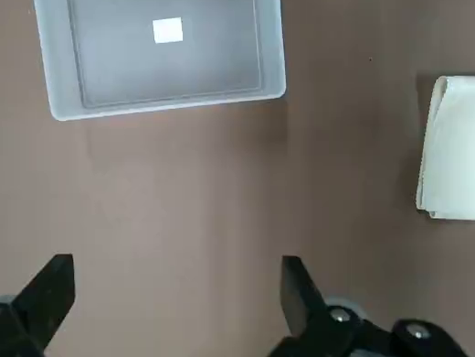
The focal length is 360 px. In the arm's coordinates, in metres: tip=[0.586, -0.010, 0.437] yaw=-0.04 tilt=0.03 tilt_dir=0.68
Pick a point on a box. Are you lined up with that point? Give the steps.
Box: at (41, 31)
Going straight down, the gripper lands at: (193, 147)
Offset right in the image ≈ -0.201 m
Offset up in the image ≈ 0.168 m
Image right, in the arm's axes = (cos(yaw), sin(yaw)) = (cos(-0.04), sin(-0.04)) = (0.999, -0.040)
Image up, in the arm's axes = (-sin(yaw), cos(yaw)) = (0.040, 0.999)
Move = offset right × image right + offset up × image up = -0.201 × (0.999, -0.040) + 0.168 × (0.040, 0.999) = (-0.194, 0.176) m
Target = tip + move = (0.586, -0.010) + (-0.194, 0.176) = (0.392, 0.166) m
Distance to move = √((-0.194)² + 0.176²) = 0.262 m
Lined up (within 0.02 m)? 0.262 ≥ 0.02, so no
